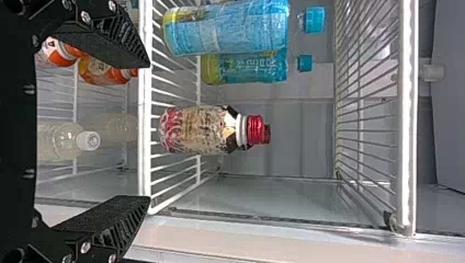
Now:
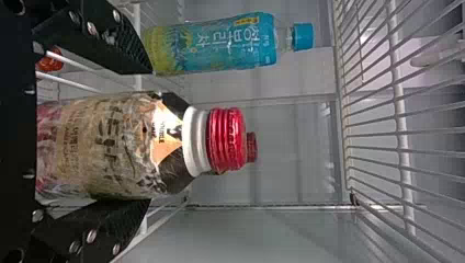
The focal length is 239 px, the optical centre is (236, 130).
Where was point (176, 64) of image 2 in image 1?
[221, 78]
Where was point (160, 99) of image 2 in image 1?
[226, 110]
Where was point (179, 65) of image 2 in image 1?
[223, 79]
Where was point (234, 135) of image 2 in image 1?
[259, 128]
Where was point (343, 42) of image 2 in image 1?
[340, 60]
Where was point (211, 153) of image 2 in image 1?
[248, 136]
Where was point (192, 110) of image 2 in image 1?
[240, 115]
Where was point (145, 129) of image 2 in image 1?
[221, 123]
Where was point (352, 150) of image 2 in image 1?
[341, 141]
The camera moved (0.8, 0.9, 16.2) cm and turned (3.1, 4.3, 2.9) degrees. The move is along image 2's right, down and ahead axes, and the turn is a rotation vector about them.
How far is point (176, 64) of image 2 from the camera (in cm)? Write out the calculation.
Same point in image 1: (221, 78)
Lens distortion: small
Corrected for the turn = (221, 78) rotated by (-3.1, -4.3, -2.9) degrees = (201, 92)
Disparity in y = 92 − 64 = 28 px
Pixels from centre = 92 − 130 = -38 px
Depth = (focal length × move down − pixels from centre × move ahead) / disparity = (239 × 0.9 − (-38) × 16.2) / 28 = (215.1 − (-615.6)) / 28 = 830.7 / 28 = 29.7 cm
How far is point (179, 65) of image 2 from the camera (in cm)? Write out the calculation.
Same point in image 1: (223, 79)
Lens distortion: small
Corrected for the turn = (223, 79) rotated by (-3.1, -4.3, -2.9) degrees = (203, 93)
Disparity in y = 93 − 65 = 28 px
Pixels from centre = 93 − 130 = -37 px
Depth = (focal length × move down − pixels from centre × move ahead) / disparity = (239 × 0.9 − (-37) × 16.2) / 28 = (215.1 − (-599.4)) / 28 = 814.5 / 28 = 29.1 cm
